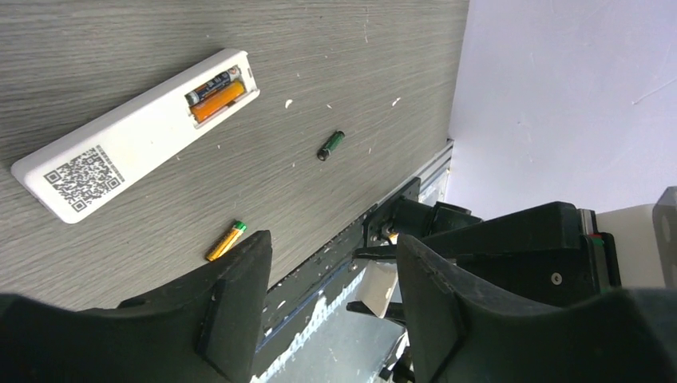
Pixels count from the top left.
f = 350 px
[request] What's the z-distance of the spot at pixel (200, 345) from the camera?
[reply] The depth is 2.7 inches.
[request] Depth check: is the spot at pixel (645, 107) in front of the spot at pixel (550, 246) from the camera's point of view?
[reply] no
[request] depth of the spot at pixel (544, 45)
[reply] It's roughly 24.8 inches from the lens.
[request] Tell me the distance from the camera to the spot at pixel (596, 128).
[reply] 25.2 inches.
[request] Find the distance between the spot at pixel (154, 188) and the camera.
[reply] Looks like 9.2 inches.
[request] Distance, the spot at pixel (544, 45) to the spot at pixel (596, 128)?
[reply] Best guess: 7.3 inches.
